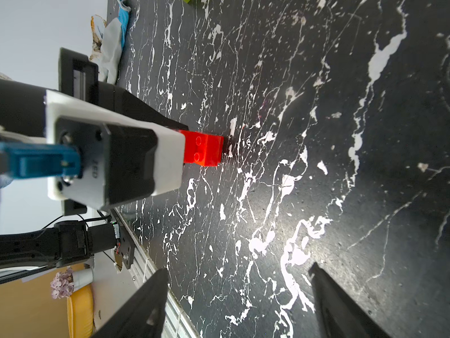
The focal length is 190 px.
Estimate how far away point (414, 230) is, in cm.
12.1
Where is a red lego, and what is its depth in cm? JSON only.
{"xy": [204, 146], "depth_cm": 19.9}
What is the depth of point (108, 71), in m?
0.48
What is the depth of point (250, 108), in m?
0.21
